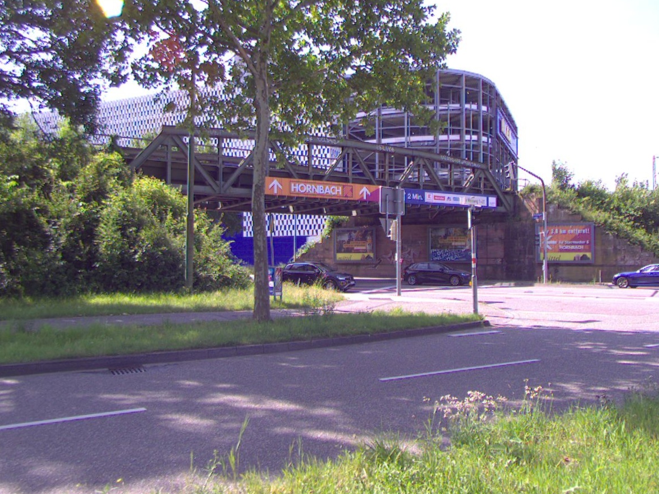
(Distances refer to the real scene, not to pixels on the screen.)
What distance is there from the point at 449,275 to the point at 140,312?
22553mm

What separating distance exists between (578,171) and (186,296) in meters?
37.1

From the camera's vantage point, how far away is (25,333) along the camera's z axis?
10.6 metres

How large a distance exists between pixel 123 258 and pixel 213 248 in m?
4.84

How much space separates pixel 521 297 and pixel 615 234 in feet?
69.6

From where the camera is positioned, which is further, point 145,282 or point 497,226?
point 497,226

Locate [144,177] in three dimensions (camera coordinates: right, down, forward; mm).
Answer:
(-8396, -3026, 25289)

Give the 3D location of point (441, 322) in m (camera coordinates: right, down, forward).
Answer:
(2.58, 1.67, 12.92)

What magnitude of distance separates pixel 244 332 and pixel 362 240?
122 ft

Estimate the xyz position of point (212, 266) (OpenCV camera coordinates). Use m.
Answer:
(-4.70, 0.75, 22.36)

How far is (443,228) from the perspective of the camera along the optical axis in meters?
44.4

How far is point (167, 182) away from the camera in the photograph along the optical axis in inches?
1187

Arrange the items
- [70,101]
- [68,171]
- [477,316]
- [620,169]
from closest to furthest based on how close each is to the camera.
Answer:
1. [477,316]
2. [70,101]
3. [68,171]
4. [620,169]

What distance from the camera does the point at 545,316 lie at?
50.9ft

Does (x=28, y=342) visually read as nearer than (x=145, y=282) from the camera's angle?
Yes

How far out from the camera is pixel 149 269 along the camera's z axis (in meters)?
20.5

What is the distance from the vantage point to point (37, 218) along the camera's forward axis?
20.5 meters

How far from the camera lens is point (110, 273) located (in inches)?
785

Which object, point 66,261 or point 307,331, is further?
point 66,261

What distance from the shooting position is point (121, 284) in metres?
19.9

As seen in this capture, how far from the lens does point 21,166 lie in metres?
23.0

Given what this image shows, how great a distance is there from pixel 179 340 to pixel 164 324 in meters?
2.31

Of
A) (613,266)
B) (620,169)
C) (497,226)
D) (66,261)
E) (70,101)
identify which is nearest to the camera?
(70,101)
